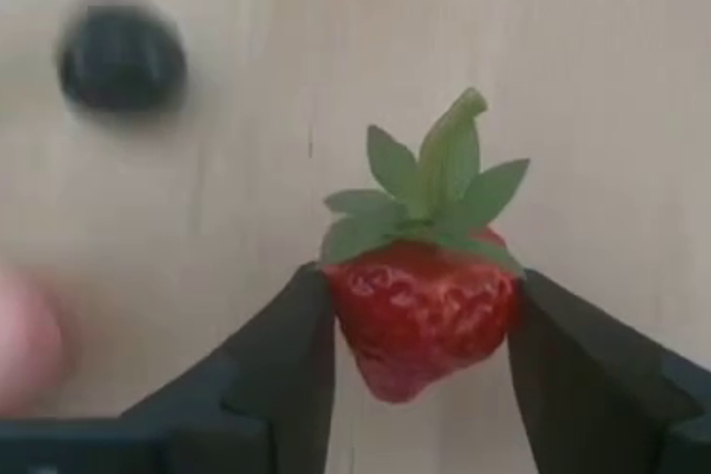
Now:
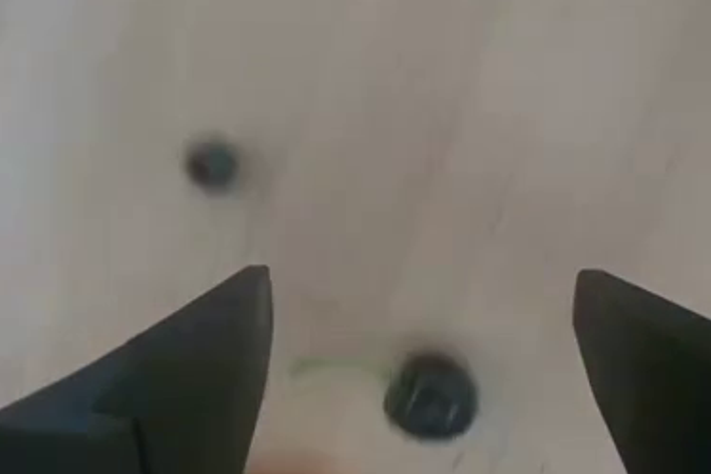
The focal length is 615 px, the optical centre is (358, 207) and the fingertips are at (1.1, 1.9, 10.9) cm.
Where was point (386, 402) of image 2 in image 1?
[61, 74]
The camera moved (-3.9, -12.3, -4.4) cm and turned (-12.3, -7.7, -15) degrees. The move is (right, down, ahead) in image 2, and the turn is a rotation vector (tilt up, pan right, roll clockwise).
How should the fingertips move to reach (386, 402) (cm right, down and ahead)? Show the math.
In image 1: (61, 74)
Lens distortion: small
Corrected for the turn = (61, 74) rotated by (12.3, 7.7, 15) degrees = (199, -127)
Disparity in y = -127 - 402 = -529 px
Pixels from centre = -127 - 207 = -334 px
Depth = (focal length * move down - pixels from centre * move ahead) / disparity = (615 * (-12.3) - (-334) * (-4.4)) / (-529) = (-7564.5 - 1469.6) / (-529) = -9034.1 / (-529) = 17.1 cm
Right of the camera = (x - centre x) * depth / focal length = (386 - 358) * 17.1 / 615 = 0.8 cm
Down from the camera = (y - centre y) * depth / focal length = (402 - 207) * 17.1 / 615 = 5.4 cm
From the fingertips = (right, down, depth) - fingertips = (0.8, 5.4, 17.1) - (1.1, 1.9, 10.9) = (-0.3, 3.5, 6.2) cm
Would closing now pinch that exact spot? no
